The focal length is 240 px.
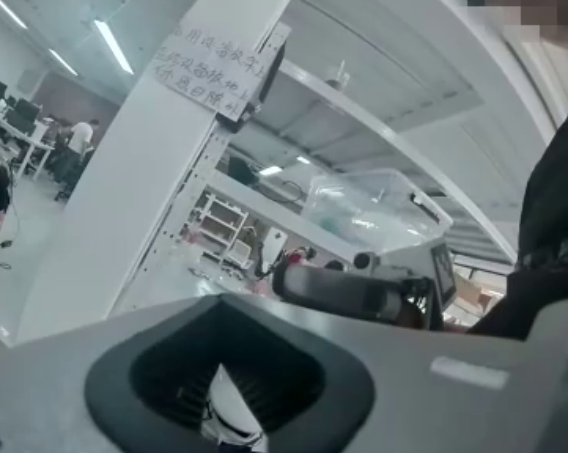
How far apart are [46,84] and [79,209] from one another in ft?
17.432

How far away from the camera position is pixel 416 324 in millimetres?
218

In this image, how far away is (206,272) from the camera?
3.816ft

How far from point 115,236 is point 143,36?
10.930 ft

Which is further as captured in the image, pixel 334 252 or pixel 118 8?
pixel 118 8

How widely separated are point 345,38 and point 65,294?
2228 millimetres

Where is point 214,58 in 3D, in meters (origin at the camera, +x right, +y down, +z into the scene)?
(-0.158, -0.434, 0.503)

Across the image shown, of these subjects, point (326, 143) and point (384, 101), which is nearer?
point (326, 143)

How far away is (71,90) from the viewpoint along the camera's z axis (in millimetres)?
2853

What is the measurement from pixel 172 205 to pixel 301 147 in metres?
0.939

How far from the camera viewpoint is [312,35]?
1608 millimetres

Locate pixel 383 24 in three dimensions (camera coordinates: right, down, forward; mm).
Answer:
(766, -1291, 1289)

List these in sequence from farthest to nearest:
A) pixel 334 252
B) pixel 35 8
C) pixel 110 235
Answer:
pixel 35 8 → pixel 334 252 → pixel 110 235

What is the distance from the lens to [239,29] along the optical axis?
0.520m

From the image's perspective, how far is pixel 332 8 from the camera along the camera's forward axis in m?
1.297

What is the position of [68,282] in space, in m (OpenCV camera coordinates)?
(-0.527, 0.171, 0.447)

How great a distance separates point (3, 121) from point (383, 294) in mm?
5152

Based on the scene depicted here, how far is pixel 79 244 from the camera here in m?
0.447

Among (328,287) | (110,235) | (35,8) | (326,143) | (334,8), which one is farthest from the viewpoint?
(35,8)

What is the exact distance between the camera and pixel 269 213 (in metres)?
0.708

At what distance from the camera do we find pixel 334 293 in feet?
0.586

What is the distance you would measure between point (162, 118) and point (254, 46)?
0.332 meters

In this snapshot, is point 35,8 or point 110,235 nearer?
point 110,235
